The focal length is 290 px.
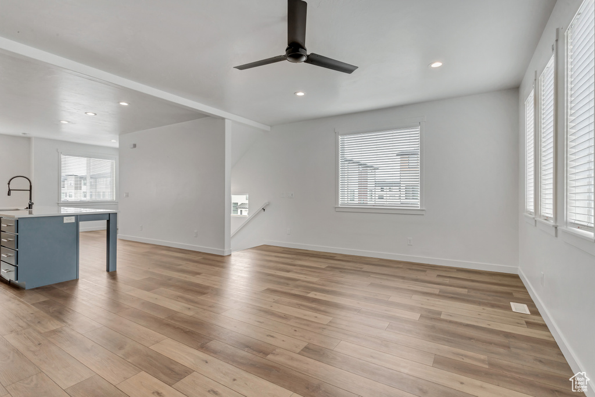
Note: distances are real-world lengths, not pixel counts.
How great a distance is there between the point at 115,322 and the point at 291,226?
3.87 m

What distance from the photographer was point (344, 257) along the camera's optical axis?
17.1 ft

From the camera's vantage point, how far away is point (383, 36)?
2723mm

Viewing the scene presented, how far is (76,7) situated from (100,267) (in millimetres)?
3591

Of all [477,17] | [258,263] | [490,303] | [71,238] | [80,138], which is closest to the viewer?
[477,17]

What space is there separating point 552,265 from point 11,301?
5138 mm

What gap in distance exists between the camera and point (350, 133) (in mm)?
5383

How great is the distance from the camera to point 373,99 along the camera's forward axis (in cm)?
453

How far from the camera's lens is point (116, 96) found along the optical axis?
170 inches

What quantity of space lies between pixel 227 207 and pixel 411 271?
3249mm

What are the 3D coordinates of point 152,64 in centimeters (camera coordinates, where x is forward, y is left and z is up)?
(328, 163, 151)

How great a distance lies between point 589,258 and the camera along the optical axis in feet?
5.46

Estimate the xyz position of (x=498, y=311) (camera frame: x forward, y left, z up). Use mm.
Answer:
(2822, -1941, -1093)

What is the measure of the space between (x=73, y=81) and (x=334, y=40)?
334cm

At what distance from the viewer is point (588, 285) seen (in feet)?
5.51

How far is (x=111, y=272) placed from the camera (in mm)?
4164

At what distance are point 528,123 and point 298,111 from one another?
331 cm

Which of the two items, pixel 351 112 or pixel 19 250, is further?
pixel 351 112

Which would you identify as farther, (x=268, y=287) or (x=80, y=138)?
(x=80, y=138)

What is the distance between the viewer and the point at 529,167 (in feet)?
11.3

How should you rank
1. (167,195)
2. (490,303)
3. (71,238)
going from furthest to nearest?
(167,195), (71,238), (490,303)

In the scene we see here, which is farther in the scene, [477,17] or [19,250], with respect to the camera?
[19,250]

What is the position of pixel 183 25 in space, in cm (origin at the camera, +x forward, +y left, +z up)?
(256, 99, 151)
